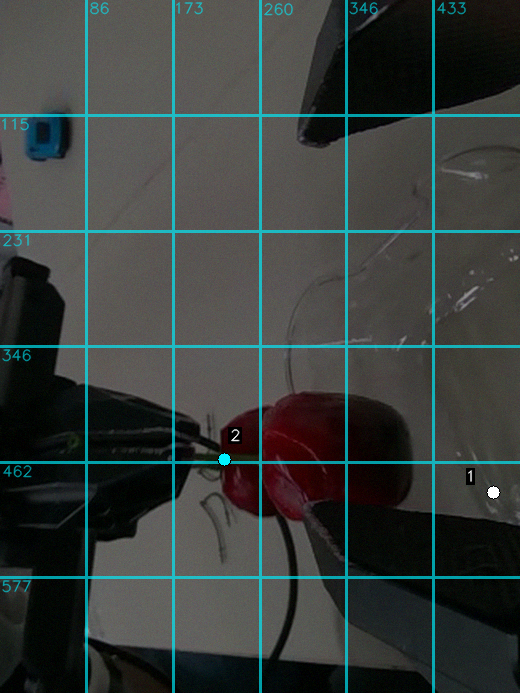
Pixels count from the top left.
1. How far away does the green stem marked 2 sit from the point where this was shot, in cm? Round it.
13 centimeters
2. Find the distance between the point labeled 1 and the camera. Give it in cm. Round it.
29 centimeters
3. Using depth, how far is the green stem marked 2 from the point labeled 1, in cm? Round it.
20 centimeters
